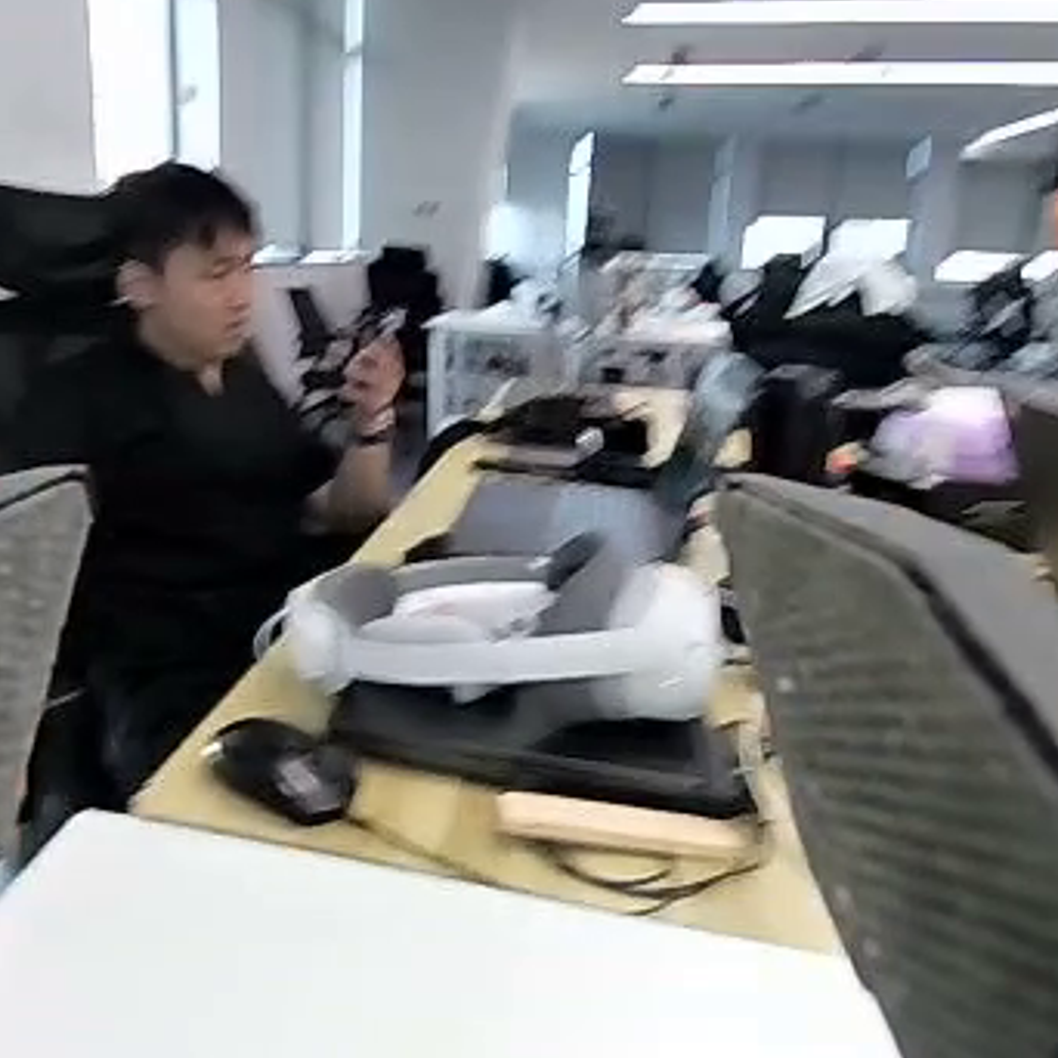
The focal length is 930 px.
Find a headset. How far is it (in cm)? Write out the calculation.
Location: (468, 626)
Edges: (286, 627), (719, 627)
Apparent size = 719 - 286 = 433 px
Actual size: about 30.1 cm
Distance = focal length * actual size / apparent size = 930 * 30.1 / 433 = 64.6 cm
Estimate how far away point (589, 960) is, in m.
0.454
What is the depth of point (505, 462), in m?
1.511
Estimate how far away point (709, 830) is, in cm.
54.8
